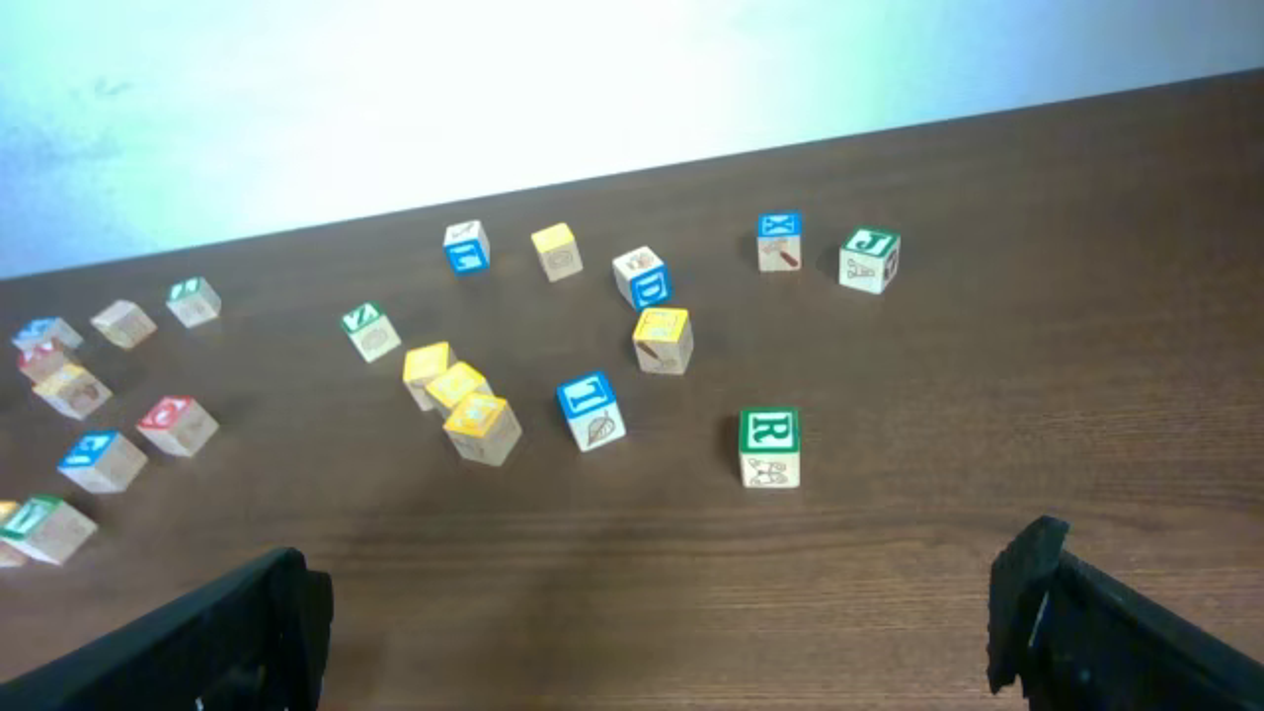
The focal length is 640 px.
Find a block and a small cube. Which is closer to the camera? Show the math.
Block: pixel (771, 423), depth ≈ 33.8 cm
Small cube: pixel (103, 463), depth ≈ 43.6 cm
Comparison: 33.8 < 43.6
Answer: block
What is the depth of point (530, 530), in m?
0.36
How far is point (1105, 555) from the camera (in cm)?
28.5
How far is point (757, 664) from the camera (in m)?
0.28
